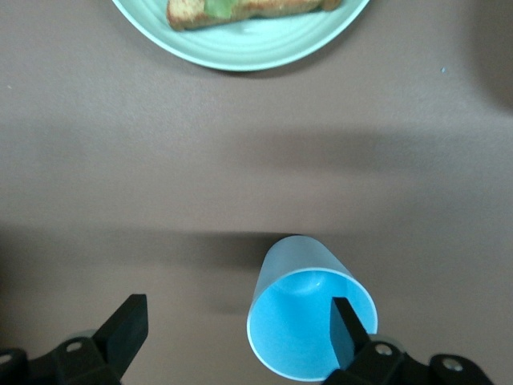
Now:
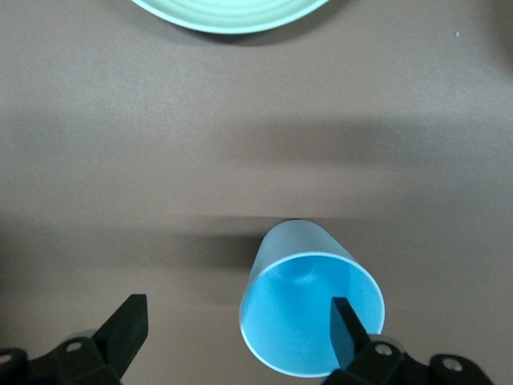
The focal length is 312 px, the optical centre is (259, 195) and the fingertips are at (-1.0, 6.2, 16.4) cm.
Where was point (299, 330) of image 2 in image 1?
[301, 338]
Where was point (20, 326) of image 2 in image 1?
[24, 325]
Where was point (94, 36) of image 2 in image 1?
[115, 68]
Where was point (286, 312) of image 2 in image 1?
[289, 322]
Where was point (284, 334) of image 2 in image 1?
[287, 342]
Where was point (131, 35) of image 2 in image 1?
[149, 68]
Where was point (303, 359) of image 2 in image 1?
[305, 365]
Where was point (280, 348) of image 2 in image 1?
[284, 355]
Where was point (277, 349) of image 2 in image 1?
[281, 355]
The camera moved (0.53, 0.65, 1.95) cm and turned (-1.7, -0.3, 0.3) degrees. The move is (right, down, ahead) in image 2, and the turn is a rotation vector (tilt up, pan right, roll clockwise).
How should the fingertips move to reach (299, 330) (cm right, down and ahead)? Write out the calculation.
Match in image 1: (301, 338)
Lens distortion: small
With the camera's turn undone = (301, 338) rotated by (1.7, 0.3, -0.3) degrees = (303, 327)
Parallax in x = 303 − 299 = 4 px, too small to triangulate
Estimated depth ≈ 20.4 cm
Right of the camera = (x − centre x) × depth ÷ focal length = (299 − 259) × 20.4 ÷ 312 = 2.6 cm
Down from the camera = (y − centre y) × depth ÷ focal length = (330 − 195) × 20.4 ÷ 312 = 8.8 cm
From the fingertips = (right, down, depth) − fingertips = (2.6, 8.8, 20.4) − (-1.0, 6.2, 16.4) = (3.6, 2.6, 4.0) cm
Would the fingertips close on that exact spot? no
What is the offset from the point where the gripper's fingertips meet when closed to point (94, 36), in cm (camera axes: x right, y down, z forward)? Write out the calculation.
Match in image 1: (115, 68)
Lens distortion: small
With the camera's turn undone = (115, 68) rotated by (1.7, 0.3, -0.3) degrees = (114, 58)
Parallax in y = 58 − 36 = 22 px
Pixels from centre = 58 − 195 = -137 px
Depth = (focal length × move down − pixels from centre × move ahead) ÷ parallax = (312 × 0.65 − (-137) × 1.95) ÷ 22 = (202.8 − (-267.15)) ÷ 22 = 469.95 ÷ 22 = 21.4 cm
Right of the camera ≈ -11.5 cm
Down from the camera ≈ -11.1 cm
From the fingertips = (right, down, depth) − fingertips = (-11.5, -11.1, 21.4) − (-1.0, 6.2, 16.4) = (-10.5, -17.3, 5.0) cm
Would the fingertips close on that exact spot? no
